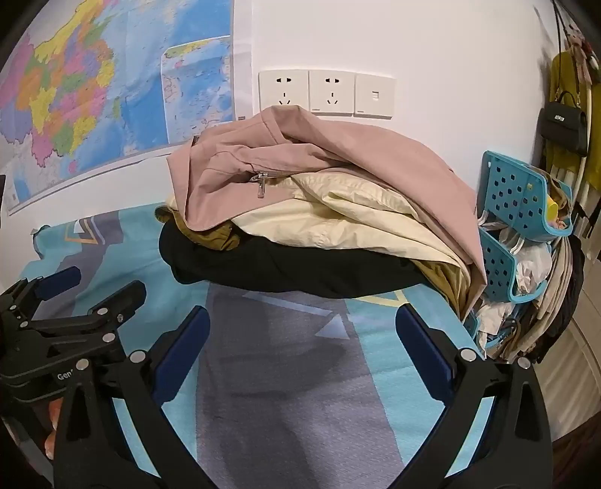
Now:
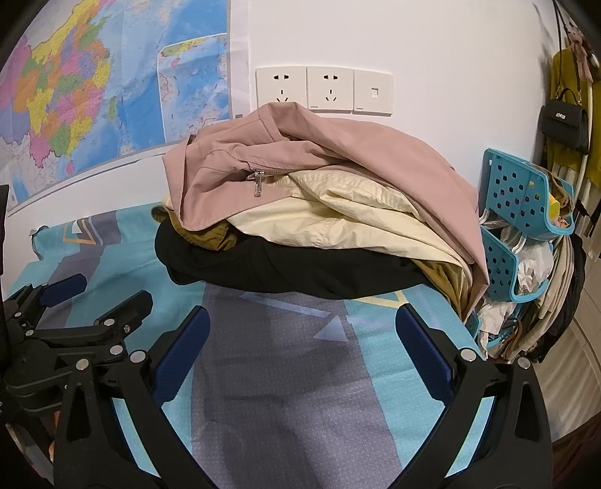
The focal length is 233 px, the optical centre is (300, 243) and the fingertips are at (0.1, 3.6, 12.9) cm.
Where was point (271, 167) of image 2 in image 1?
[274, 169]
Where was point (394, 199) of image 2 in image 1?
[395, 201]
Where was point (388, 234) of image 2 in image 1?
[388, 235]
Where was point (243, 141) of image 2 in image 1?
[247, 143]
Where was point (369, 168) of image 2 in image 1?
[369, 171]
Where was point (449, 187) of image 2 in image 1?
[448, 189]
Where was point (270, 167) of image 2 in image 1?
[273, 169]
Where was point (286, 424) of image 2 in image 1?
[290, 420]
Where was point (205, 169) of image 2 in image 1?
[210, 170]
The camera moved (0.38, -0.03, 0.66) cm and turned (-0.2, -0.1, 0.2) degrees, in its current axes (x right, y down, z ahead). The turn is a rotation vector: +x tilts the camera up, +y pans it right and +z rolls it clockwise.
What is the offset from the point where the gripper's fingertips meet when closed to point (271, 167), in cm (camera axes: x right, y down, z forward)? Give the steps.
In image 1: (274, 169)
Lens distortion: small
With the camera's turn undone = (274, 169) rotated by (0.2, 0.1, -0.2) degrees = (274, 168)
Shift in x = 274 - 271 = 3 px, too small to triangulate
Estimated depth ≈ 25.7 cm
Right of the camera ≈ -3.3 cm
Down from the camera ≈ -8.7 cm
Offset = (right, down, depth) - fingertips = (-3.3, -8.7, 25.7) - (0.1, 3.6, 12.9) = (-3.4, -12.3, 12.8) cm
Would closing now pinch that exact spot? no
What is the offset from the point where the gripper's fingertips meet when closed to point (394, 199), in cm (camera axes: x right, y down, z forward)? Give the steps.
In image 1: (395, 201)
Lens distortion: small
With the camera's turn undone = (395, 201) rotated by (0.2, 0.1, -0.2) degrees = (395, 200)
Shift in x = 395 - 394 = 1 px, too small to triangulate
Estimated depth ≈ 22.5 cm
Right of the camera ≈ 9.9 cm
Down from the camera ≈ -4.5 cm
Offset = (right, down, depth) - fingertips = (9.9, -4.5, 22.5) - (0.1, 3.6, 12.9) = (9.8, -8.1, 9.6) cm
Would closing now pinch that exact spot? no
